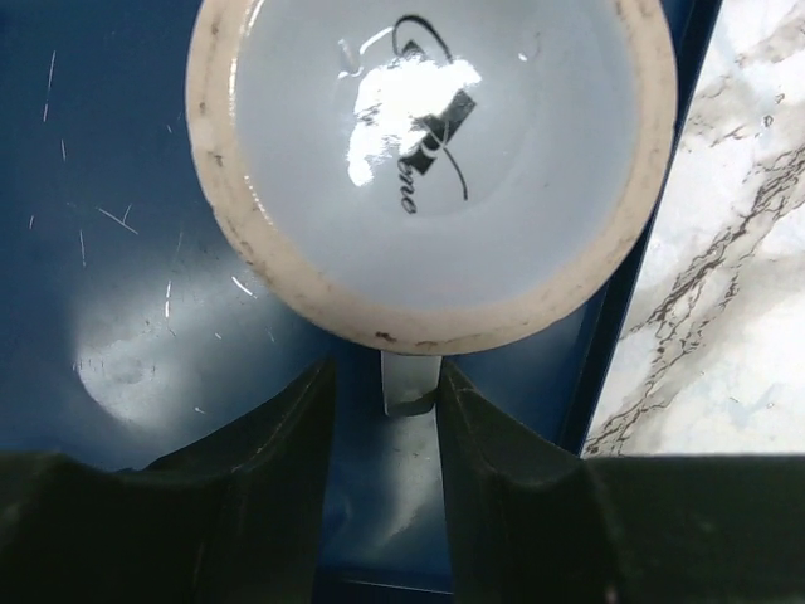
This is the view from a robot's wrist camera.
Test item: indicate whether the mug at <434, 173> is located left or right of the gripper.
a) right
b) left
a
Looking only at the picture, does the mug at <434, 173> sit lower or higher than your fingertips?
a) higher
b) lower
a
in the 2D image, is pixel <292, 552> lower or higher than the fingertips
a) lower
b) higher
a
